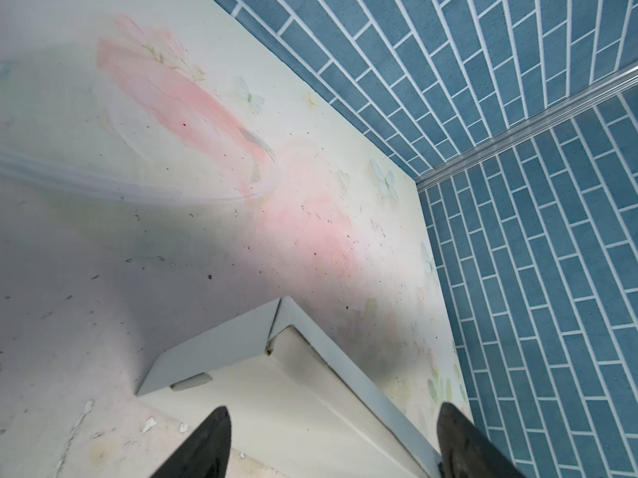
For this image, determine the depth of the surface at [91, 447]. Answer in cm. Around 15.8 centimeters.
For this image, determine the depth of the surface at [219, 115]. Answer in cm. Around 32.4 centimeters.
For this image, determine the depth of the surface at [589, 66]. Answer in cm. Around 58.0 centimeters.
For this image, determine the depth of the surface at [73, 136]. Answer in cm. Around 21.3 centimeters.
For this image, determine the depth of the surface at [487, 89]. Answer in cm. Around 60.2 centimeters.
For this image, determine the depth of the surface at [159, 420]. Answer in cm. Around 18.4 centimeters.
